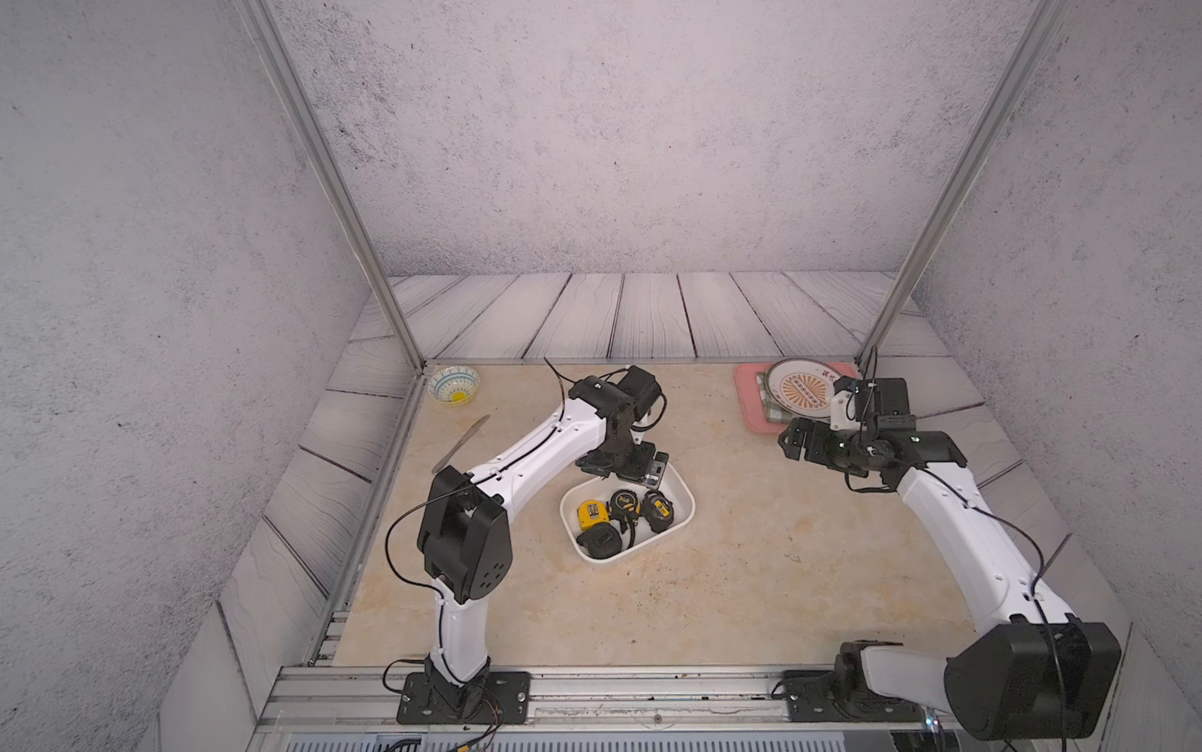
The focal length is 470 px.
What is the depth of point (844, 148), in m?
0.88
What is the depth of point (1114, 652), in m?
0.39
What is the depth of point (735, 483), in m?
1.01
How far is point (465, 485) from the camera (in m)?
0.50
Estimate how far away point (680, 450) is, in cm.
106.3
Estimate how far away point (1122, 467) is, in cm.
63.6
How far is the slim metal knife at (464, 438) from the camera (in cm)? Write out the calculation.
Edge pixels: (442, 460), (487, 415)
Physical size ≈ 15.2 cm
Size in the image = sqrt((487 - 442)^2 + (460 - 415)^2) = 64 px
Depth = focal length * physical size / size in the image = 470 * 15.2 / 64 = 111.6 cm
